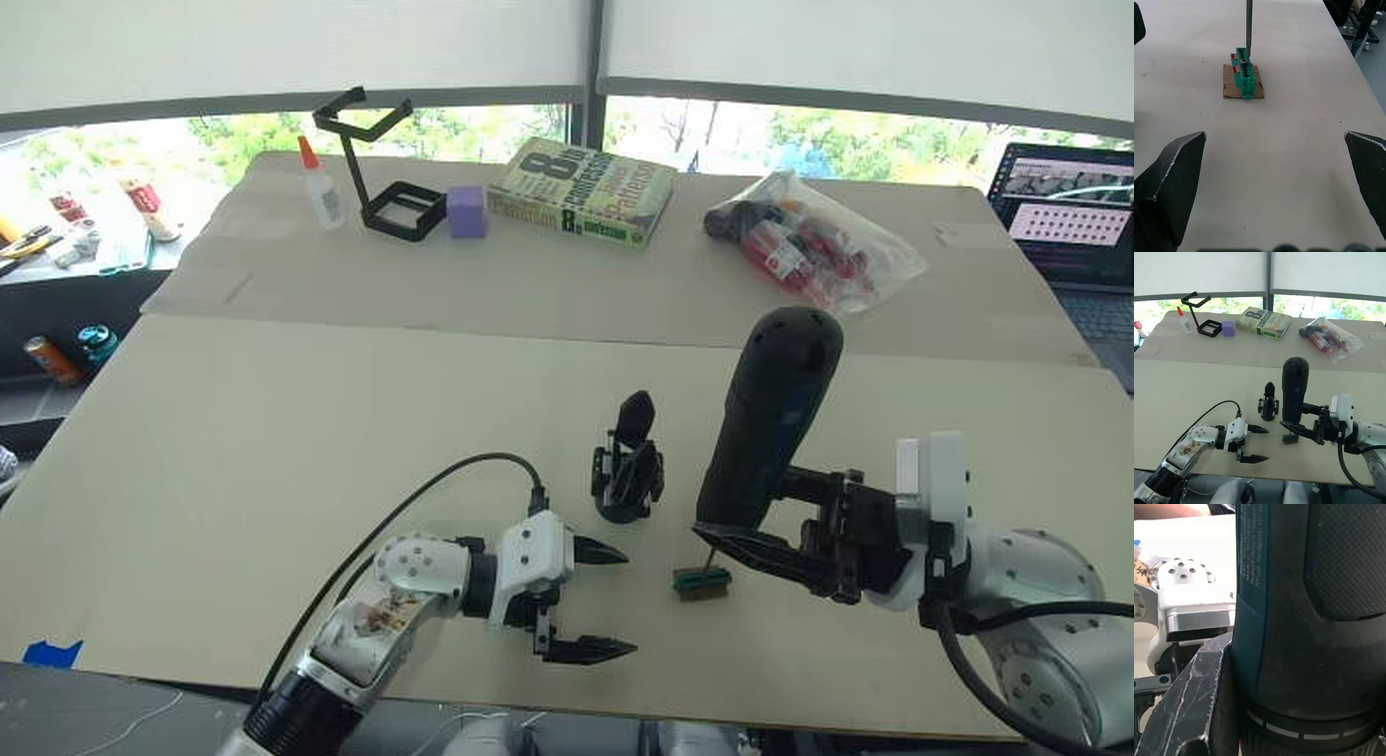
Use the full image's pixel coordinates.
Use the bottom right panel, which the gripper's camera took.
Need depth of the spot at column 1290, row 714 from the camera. Approximately 7.3 cm
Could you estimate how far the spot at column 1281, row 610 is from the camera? Approximately 6.2 cm
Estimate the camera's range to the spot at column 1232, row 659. Approximately 8.0 cm
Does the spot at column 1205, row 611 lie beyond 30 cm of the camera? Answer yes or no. No
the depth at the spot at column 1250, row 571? Approximately 6.5 cm
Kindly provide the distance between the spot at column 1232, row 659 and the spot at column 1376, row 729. Approximately 3.8 cm
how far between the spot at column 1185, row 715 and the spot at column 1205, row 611 Approximately 17.0 cm
